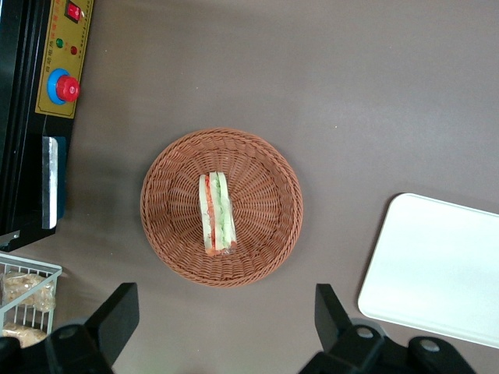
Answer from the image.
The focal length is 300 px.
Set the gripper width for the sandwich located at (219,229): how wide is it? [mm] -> roughly 53mm
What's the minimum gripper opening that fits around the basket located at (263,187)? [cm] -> Approximately 29.2cm.
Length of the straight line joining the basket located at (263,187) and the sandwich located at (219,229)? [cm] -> Straight line: 13.0cm.
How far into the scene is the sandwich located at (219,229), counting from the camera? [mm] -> The camera is 495mm from the sandwich located at (219,229).
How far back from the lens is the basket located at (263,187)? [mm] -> 575mm.
